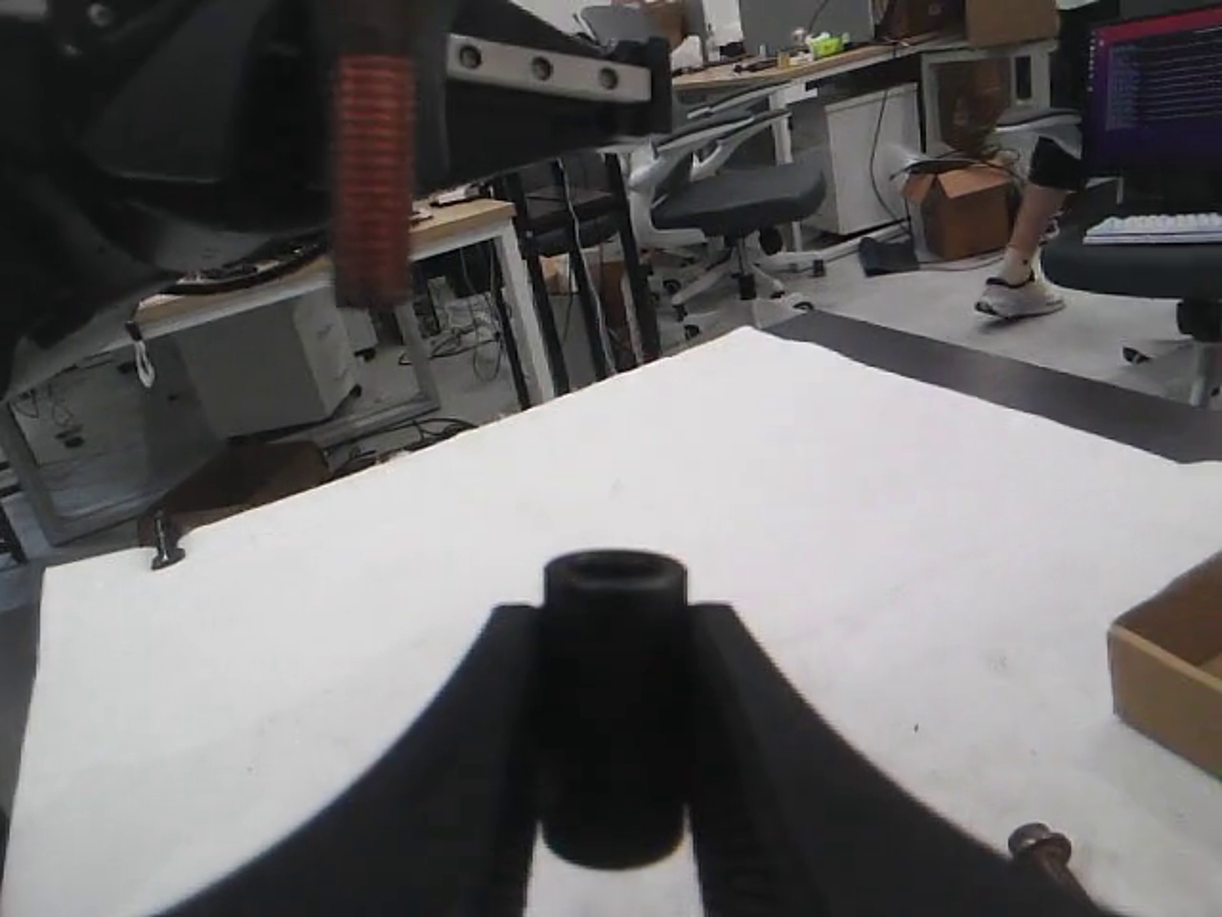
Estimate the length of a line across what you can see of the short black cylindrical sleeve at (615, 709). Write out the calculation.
Real span ≈ 3.5 cm
Opposite edges: (615, 549), (615, 870)
Span in pixels = 870 - 549 = 321 px
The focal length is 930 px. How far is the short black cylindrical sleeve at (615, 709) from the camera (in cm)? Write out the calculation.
Depth = focal length · real span / span in pixels = 930 · 3.5 / 321 = 10.1 cm
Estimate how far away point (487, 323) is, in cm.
350.3
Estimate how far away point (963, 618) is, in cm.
42.9
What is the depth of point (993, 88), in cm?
332.8
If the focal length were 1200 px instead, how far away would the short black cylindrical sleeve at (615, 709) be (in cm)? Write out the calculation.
Depth = focal length · real span / span in pixels = 1200 · 3.5 / 321 = 13.1 cm
